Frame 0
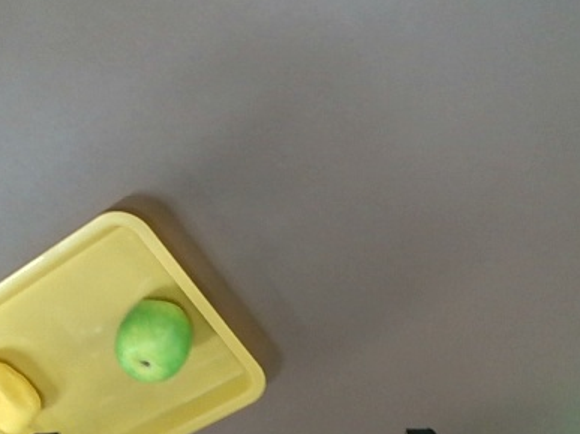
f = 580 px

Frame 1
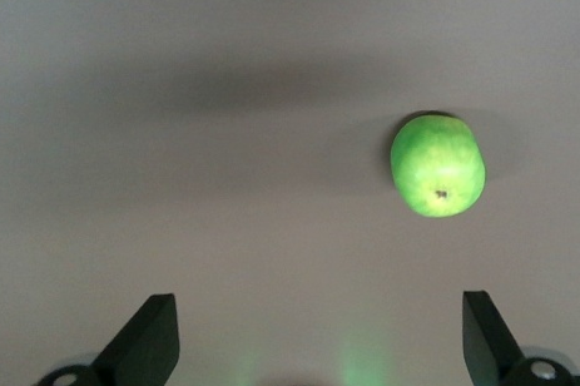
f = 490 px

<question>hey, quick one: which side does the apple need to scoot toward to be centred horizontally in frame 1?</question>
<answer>left</answer>
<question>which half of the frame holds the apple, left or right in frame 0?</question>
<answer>left</answer>
